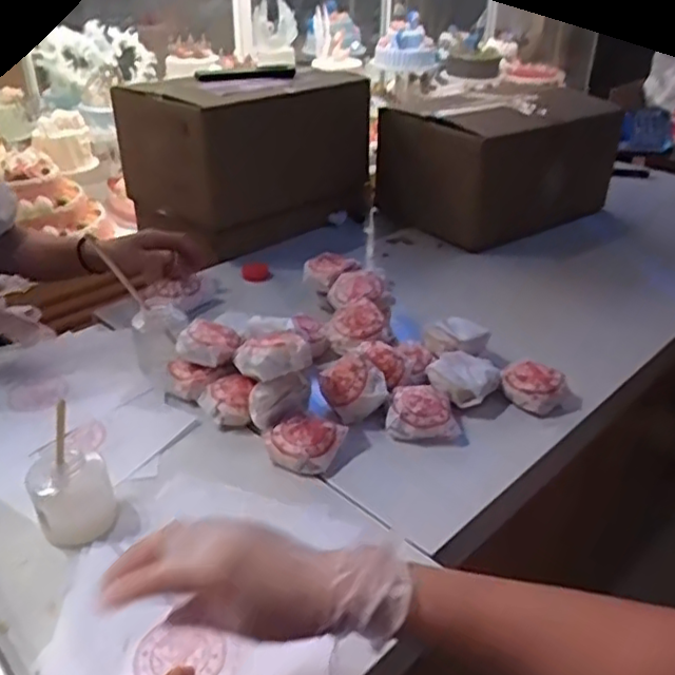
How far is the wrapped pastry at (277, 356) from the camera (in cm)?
68.9
